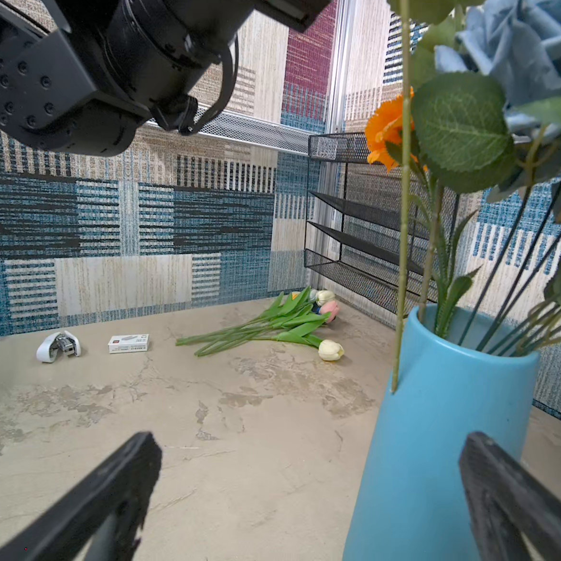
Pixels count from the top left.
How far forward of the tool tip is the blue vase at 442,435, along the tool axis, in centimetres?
5.5
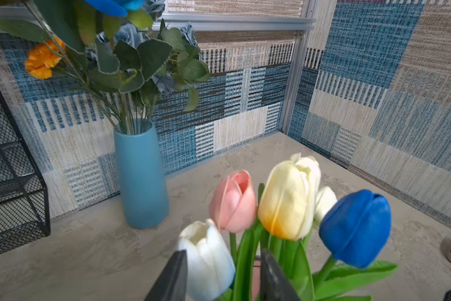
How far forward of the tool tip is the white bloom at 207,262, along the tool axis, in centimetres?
1.6
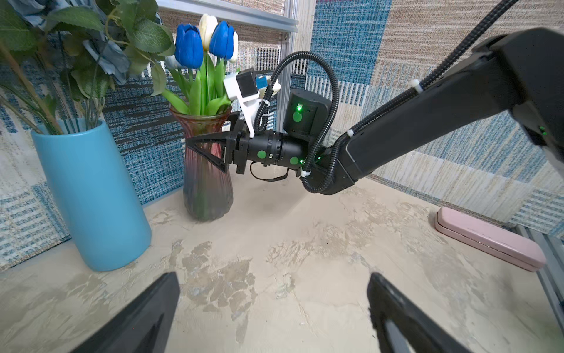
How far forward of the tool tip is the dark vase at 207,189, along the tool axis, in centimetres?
26.1
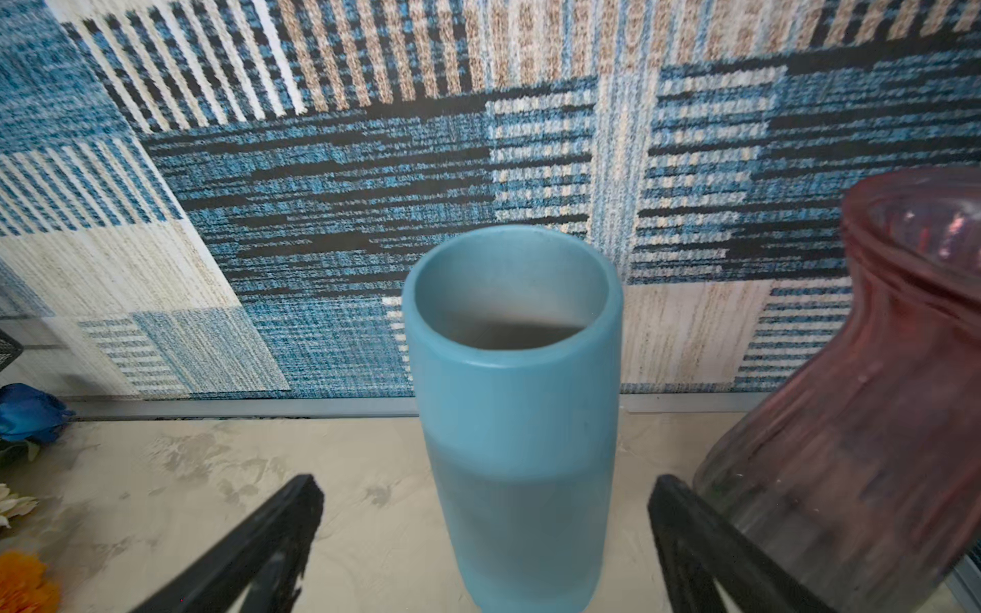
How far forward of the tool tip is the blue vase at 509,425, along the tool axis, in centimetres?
1.2
